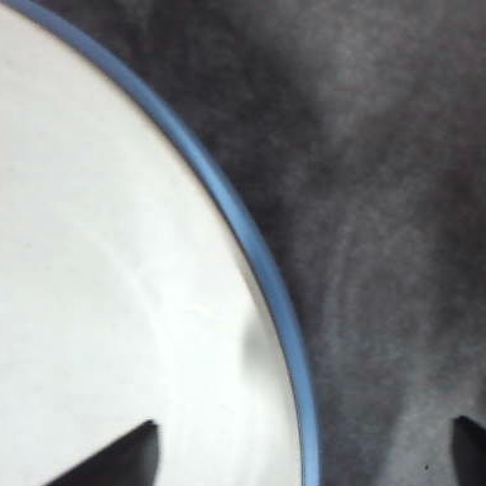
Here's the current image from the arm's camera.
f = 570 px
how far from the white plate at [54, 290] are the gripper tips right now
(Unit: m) 0.079
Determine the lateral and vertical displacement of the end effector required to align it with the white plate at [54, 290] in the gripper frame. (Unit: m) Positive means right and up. [-0.067, 0.020]
